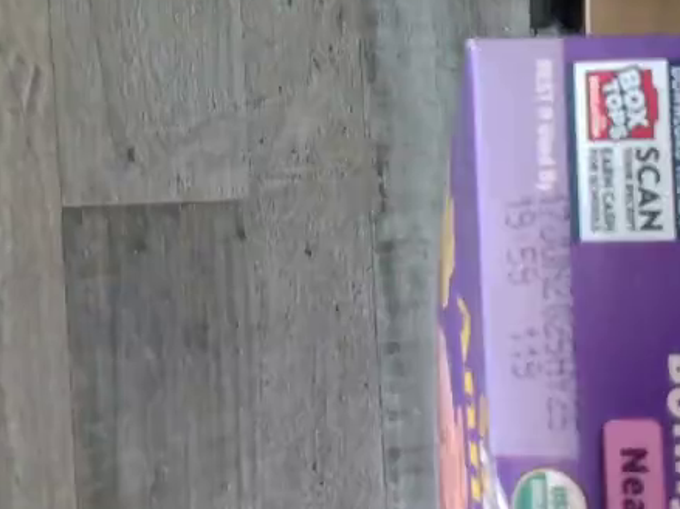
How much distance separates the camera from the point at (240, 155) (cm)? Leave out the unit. 44.4
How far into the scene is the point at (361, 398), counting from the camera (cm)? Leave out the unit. 45.1
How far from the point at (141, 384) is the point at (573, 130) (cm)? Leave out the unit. 35.1
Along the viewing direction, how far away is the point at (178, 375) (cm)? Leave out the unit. 44.5
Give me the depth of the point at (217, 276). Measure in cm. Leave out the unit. 44.5
